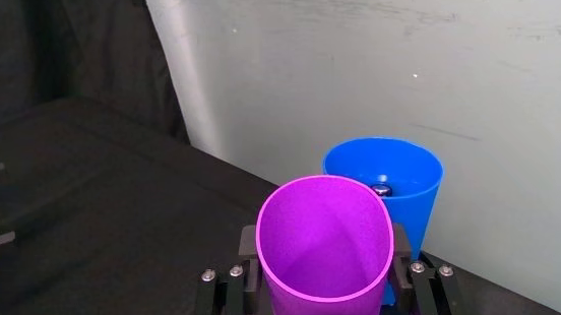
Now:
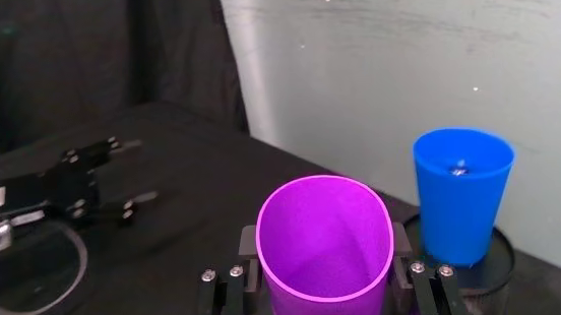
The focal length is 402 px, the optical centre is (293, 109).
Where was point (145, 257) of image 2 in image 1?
[19, 302]
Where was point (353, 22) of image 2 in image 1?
[285, 4]
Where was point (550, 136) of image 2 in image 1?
[490, 125]
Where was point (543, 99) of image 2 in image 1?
[483, 86]
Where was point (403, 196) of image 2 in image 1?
hidden
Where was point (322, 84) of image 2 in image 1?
[258, 72]
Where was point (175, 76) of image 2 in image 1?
[92, 68]
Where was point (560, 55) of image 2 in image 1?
[500, 39]
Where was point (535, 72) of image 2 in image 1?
[474, 57]
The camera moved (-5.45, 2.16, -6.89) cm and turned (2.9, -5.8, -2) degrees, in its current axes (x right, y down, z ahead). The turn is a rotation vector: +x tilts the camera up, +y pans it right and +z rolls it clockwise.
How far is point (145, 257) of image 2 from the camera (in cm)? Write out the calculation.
Same point in image 1: (19, 302)
Lens distortion: small
Without the rotation = (19, 302) rotated by (-2.9, 5.8, 2) degrees = (63, 306)
Parallax in x = 63 − 145 = -82 px
Pixels from centre = 63 − 293 = -230 px
Depth = (focal length × move right − pixels from centre × move ahead) / parallax = (402 × (-5.45) − (-230) × (-6.89)) / (-82) = (-2190.9 − 1584.7) / (-82) = -3775.6 / (-82) = 46.0 cm
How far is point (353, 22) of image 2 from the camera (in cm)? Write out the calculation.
Same point in image 1: (285, 4)
Lens distortion: small
Without the rotation = (285, 4) rotated by (-2.9, 5.8, 2) degrees = (329, 26)
Parallax in x = 329 − 353 = -24 px
Pixels from centre = 329 − 293 = 36 px
Depth = (focal length × move right − pixels from centre × move ahead) / parallax = (402 × (-5.45) − 36 × (-6.89)) / (-24) = (-2190.9 − (-248.04)) / (-24) = -1942.86 / (-24) = 81.0 cm
